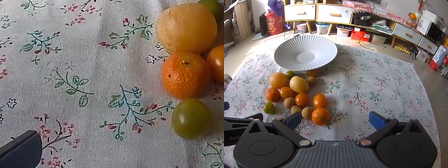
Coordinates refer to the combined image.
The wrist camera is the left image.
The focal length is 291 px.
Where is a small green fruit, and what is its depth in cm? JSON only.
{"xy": [191, 118], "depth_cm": 18.7}
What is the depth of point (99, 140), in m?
0.20
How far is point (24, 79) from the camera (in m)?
0.23
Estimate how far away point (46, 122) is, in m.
0.21
